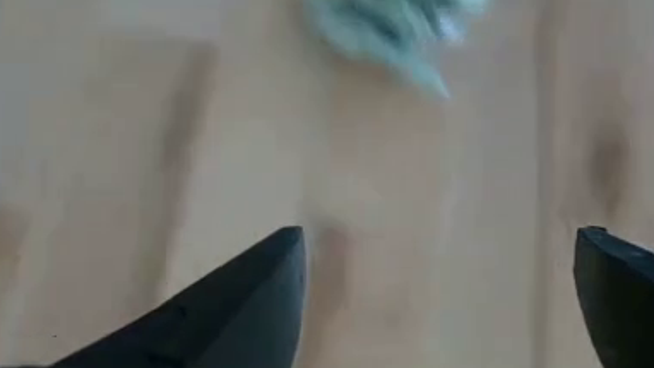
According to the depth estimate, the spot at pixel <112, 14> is 0.202m from the camera.
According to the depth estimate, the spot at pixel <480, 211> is 0.198m from the camera.
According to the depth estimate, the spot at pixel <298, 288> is 0.103m from the camera.
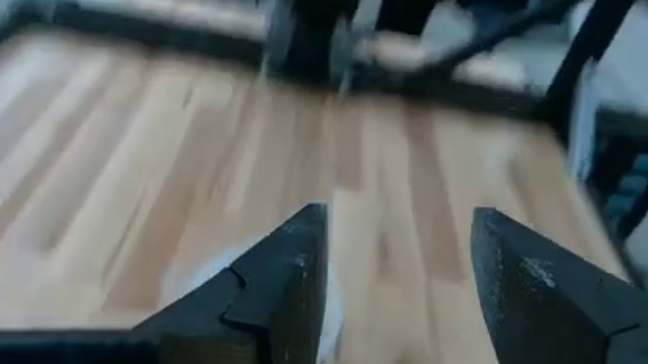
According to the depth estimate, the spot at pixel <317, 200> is 0.525m from the camera.
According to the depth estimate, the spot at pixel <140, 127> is 0.557m from the camera.
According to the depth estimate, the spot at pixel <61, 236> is 0.440m from the camera.
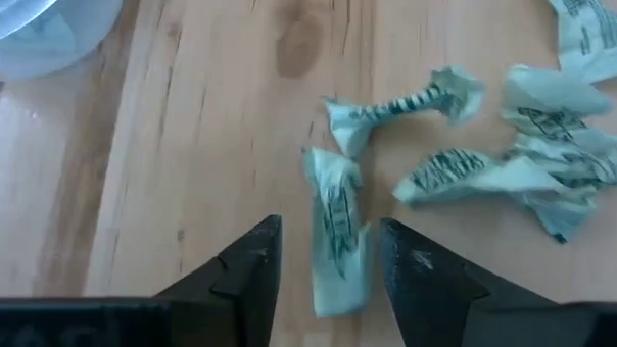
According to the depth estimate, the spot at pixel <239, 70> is 0.128m from the camera.
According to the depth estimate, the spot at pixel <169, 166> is 0.121m from the camera.
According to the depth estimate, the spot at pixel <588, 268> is 0.122m from the camera.
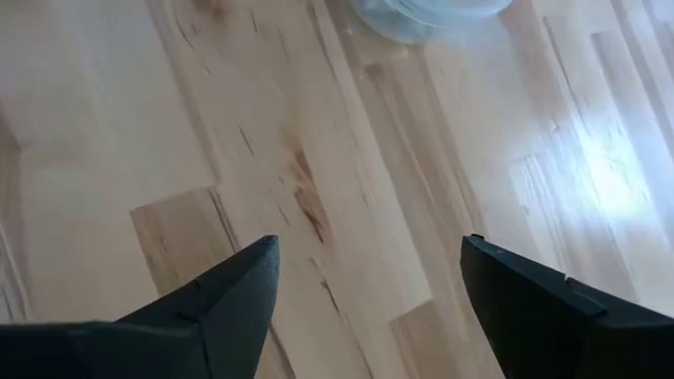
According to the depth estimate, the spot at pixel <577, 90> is 0.264m from the camera.
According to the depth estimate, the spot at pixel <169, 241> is 0.156m from the camera.
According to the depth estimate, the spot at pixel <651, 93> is 0.295m from the camera.
